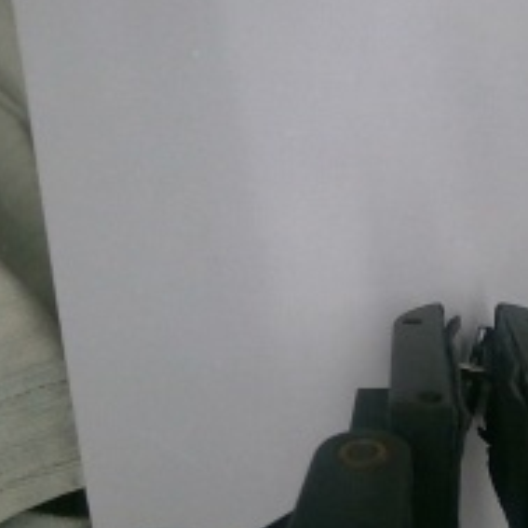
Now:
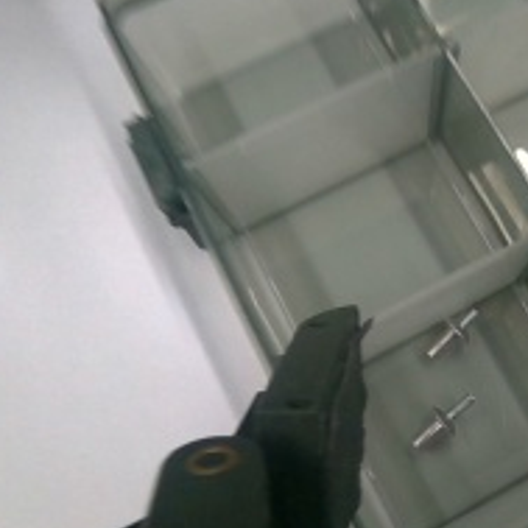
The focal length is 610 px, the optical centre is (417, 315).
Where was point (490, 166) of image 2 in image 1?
out of view
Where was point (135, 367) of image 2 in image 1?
out of view
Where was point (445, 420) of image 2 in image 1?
out of view
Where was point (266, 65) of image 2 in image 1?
out of view
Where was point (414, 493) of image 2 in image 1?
out of view
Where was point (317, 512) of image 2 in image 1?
on the gripper
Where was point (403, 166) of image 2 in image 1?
out of view
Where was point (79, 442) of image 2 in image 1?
out of view
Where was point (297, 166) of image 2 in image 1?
out of view
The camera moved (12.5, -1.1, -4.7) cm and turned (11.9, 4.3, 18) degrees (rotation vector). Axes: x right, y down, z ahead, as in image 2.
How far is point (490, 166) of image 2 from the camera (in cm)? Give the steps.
Same point in image 1: out of view, so can't triangulate
Estimated depth ≈ 14.9 cm
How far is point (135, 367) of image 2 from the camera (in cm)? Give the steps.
Same point in image 1: out of view, so can't triangulate
Estimated depth ≈ 16.2 cm
